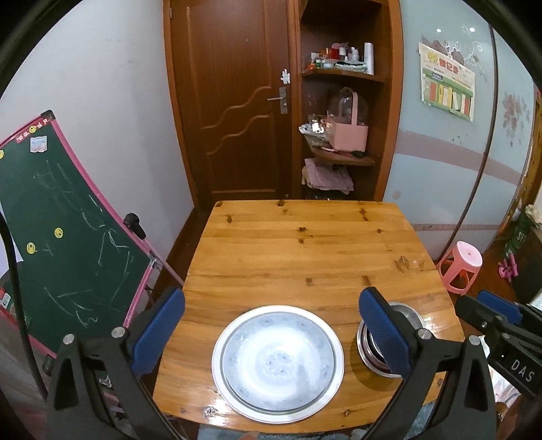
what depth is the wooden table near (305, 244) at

547 millimeters.

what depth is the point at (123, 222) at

583 millimeters.

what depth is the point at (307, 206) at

678 millimeters.

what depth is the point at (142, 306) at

968 millimeters.

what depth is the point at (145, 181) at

1050 millimeters.

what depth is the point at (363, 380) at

271 millimeters.

